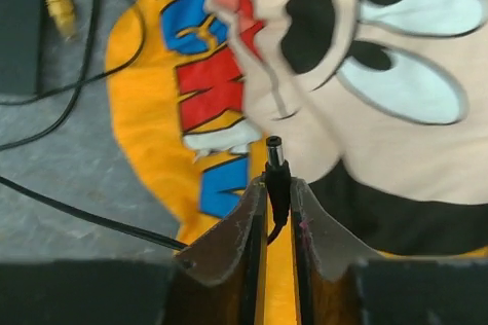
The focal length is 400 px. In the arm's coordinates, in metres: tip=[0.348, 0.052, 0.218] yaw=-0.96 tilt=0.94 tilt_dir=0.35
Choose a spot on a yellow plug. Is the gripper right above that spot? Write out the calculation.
Yellow plug: pixel (59, 3)
Going straight down, the gripper lands at: (279, 188)
Gap right in the picture ≈ -0.106 m
Gap up in the picture ≈ 0.119 m
Picture right, in the arm's axes = (cos(yaw), sin(yaw)) = (cos(-0.96), sin(-0.96)) = (0.574, -0.819)
Picture up, in the arm's axes = (-sin(yaw), cos(yaw)) = (0.819, 0.574)
Move = gap right × picture right + gap up × picture up = -0.106 × (0.574, -0.819) + 0.119 × (0.819, 0.574) = (0.037, 0.155) m
Goal = tip + move = (0.348, 0.052) + (0.037, 0.155) = (0.385, 0.207) m
Distance to move = √(0.037² + 0.155²) = 0.159 m
Lined up (within 0.02 m)? 0.159 ≥ 0.02, so no
